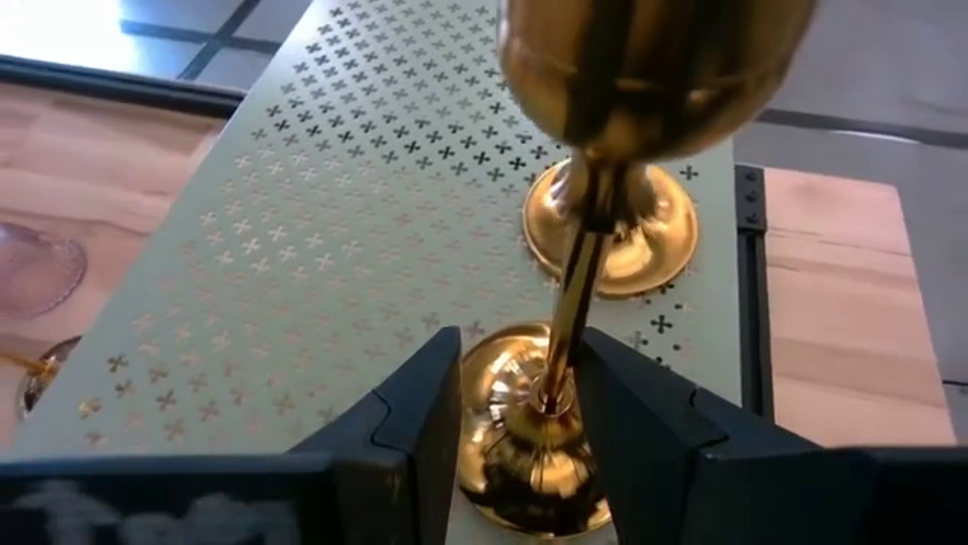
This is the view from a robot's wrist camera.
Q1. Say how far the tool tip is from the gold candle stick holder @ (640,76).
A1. 2.7 inches in a straight line.

